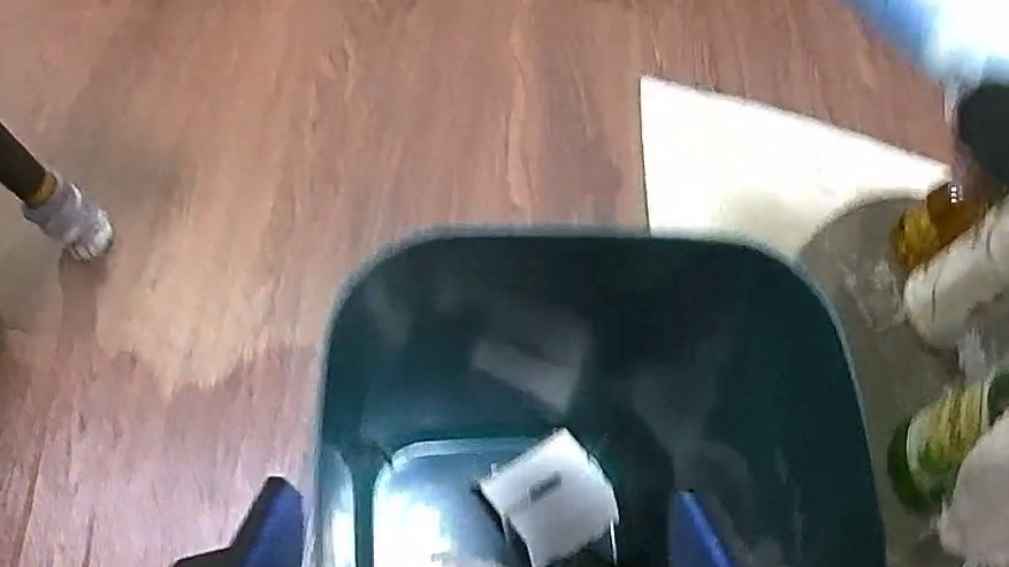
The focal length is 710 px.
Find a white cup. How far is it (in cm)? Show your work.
Pixel: (547, 492)
Edges: (523, 452), (582, 549)
Size in pixels = √((582 - 523)² + (549 - 452)²) = 114 px
True size ≈ 8.1 cm
Depth = focal length × true size / size in pixels = 710 × 8.1 / 114 = 50.4 cm
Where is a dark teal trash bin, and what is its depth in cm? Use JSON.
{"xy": [820, 380], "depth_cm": 29.7}
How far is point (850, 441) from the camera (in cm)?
27.6
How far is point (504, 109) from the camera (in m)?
0.669
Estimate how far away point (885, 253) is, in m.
0.503
